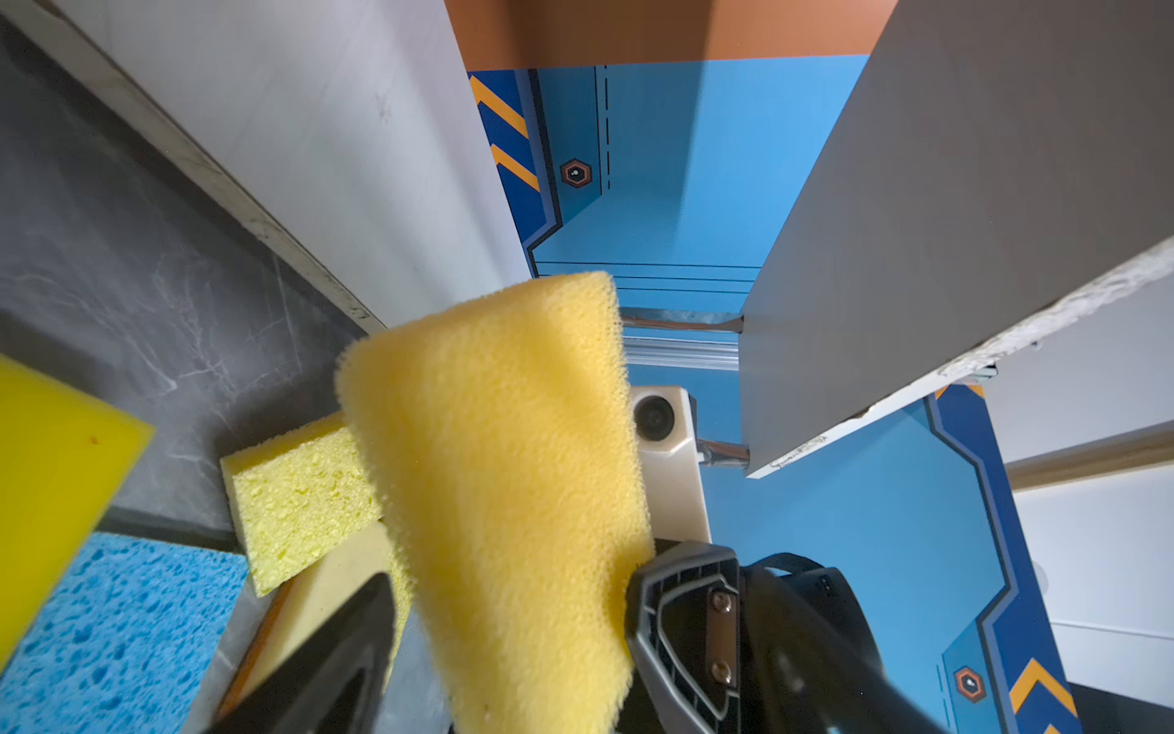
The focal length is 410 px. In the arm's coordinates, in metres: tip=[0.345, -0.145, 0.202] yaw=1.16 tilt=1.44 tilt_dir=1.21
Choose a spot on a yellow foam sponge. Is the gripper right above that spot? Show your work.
Yellow foam sponge: at (295, 482)
Where the gripper would land: (106, 542)
Gap right in the image ≈ 0.085 m
Gap up in the image ≈ -0.055 m (as if seen from straight overhead; perspective puts the point's pixel above the landing spot)
Image right, in the arm's axes = (cos(yaw), sin(yaw)) = (cos(1.16), sin(1.16)) = (0.399, 0.917)
Image up, in the arm's axes = (-sin(yaw), cos(yaw)) = (-0.917, 0.399)
Move = gap right · image right + gap up · image up = 0.085 · (0.399, 0.917) + (-0.055) · (-0.917, 0.399) = (0.084, 0.056) m
Target = tip + move = (0.345, -0.145) + (0.084, 0.056) = (0.429, -0.089) m
Distance to move = √(0.084² + 0.056²) = 0.101 m
Lined up (within 0.02 m)? 0.101 ≥ 0.02, so no
